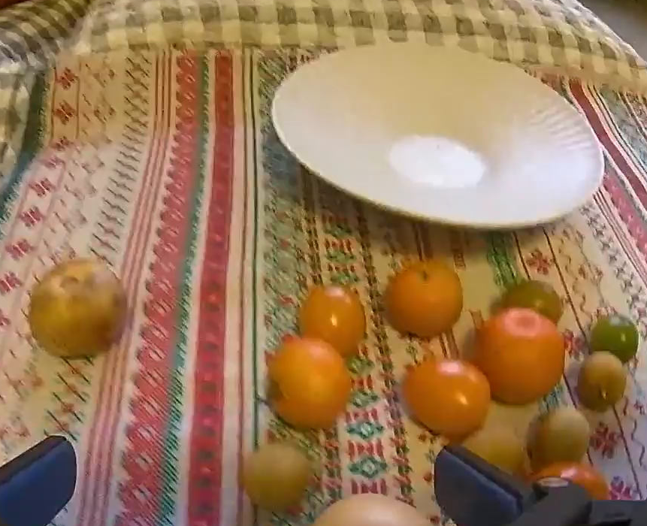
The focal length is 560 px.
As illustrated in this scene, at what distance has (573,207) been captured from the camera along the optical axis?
0.938 ft

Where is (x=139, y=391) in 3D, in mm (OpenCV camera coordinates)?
(-86, 60, 246)

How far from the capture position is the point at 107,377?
25.1cm

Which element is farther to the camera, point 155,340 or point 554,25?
point 554,25

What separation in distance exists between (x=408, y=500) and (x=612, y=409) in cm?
11.7

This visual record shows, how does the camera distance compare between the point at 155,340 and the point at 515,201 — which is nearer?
the point at 155,340

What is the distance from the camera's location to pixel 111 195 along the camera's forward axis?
34.8cm

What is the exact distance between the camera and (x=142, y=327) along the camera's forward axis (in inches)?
10.80

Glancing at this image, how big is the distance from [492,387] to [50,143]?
358mm

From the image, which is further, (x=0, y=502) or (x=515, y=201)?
(x=515, y=201)

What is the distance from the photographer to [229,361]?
26.1 centimetres

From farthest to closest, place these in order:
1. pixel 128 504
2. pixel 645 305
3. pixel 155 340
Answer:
pixel 645 305 > pixel 155 340 > pixel 128 504

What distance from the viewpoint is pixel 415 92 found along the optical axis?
0.400 m

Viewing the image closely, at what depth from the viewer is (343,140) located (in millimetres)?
357

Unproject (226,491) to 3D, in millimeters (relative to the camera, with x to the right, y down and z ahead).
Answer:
(-39, 94, 215)

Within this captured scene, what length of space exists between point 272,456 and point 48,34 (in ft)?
1.542

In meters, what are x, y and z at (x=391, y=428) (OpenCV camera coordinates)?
(0.031, 0.072, 0.238)

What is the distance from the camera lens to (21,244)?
1.042 ft

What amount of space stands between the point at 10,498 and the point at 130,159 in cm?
31.6

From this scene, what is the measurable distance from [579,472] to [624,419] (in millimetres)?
60

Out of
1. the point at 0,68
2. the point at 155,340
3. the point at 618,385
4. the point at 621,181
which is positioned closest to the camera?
the point at 618,385

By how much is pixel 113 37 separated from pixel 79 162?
0.114 metres

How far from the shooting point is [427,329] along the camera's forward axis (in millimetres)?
266
